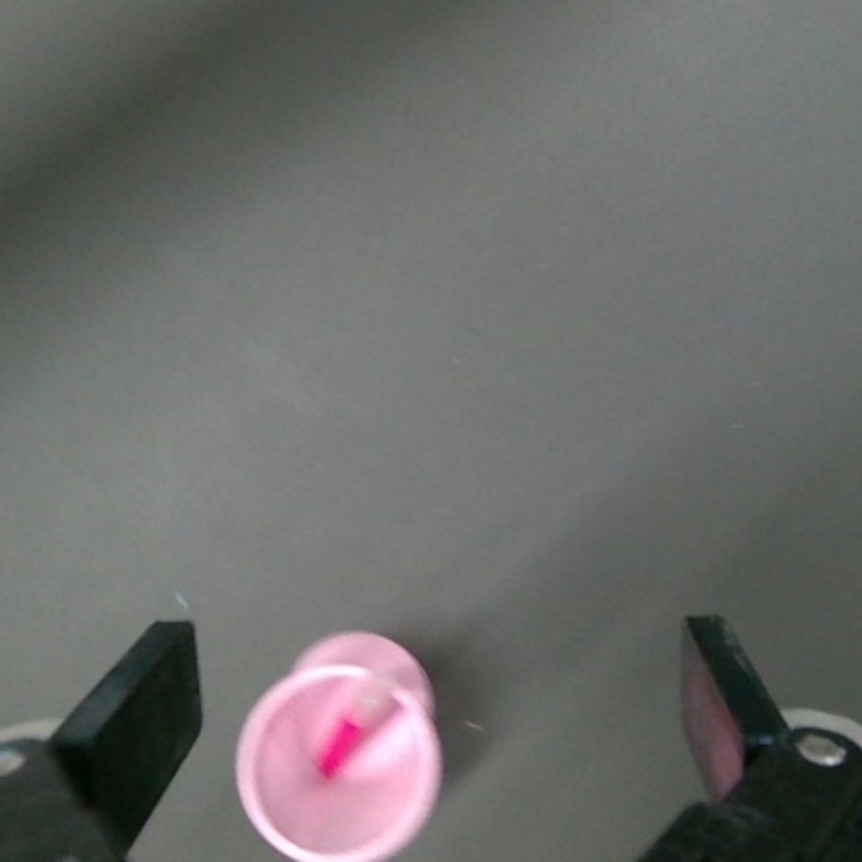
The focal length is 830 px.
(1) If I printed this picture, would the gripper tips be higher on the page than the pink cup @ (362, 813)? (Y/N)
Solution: Y
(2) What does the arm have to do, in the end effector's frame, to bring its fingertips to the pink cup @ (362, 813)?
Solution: left by 5.6 cm, then down by 18.6 cm, then forward by 23.0 cm
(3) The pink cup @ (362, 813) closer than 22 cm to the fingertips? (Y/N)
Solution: N
